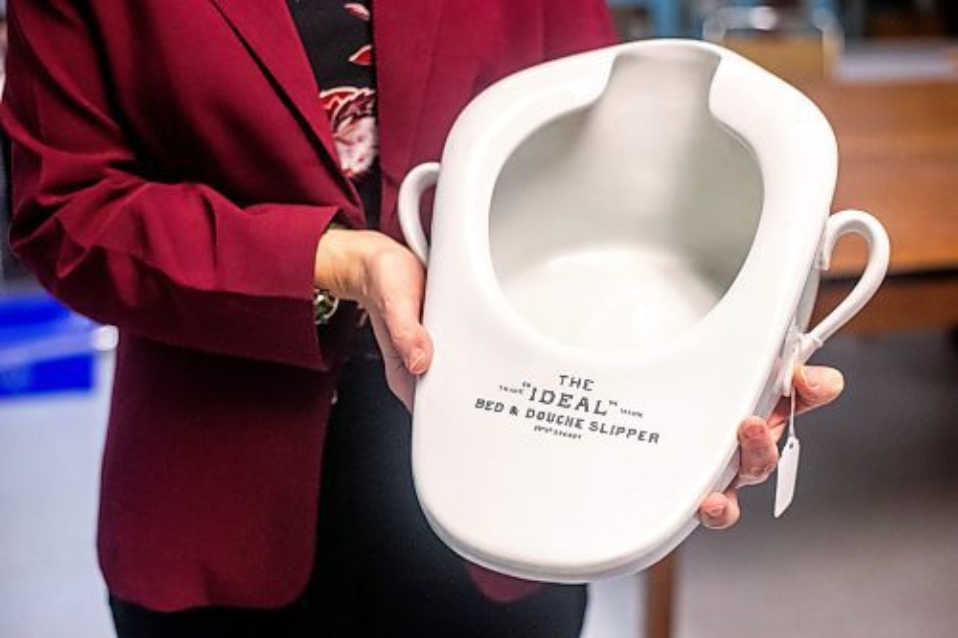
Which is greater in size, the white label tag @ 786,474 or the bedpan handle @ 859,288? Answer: the bedpan handle
